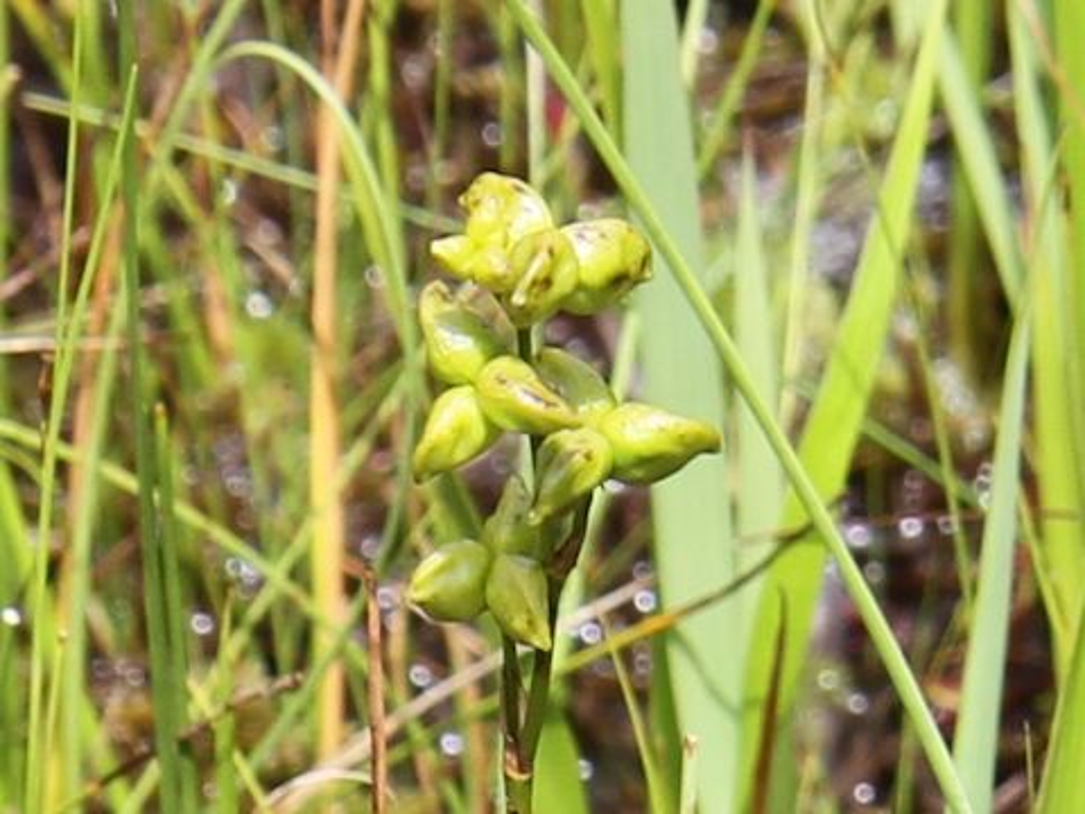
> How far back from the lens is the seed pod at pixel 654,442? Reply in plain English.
About 20.1 centimeters.
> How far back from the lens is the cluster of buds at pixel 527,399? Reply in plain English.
About 19.8 centimeters.
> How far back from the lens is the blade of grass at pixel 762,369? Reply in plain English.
About 27.8 centimeters.
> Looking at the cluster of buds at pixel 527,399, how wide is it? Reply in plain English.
1.7 centimeters or so.
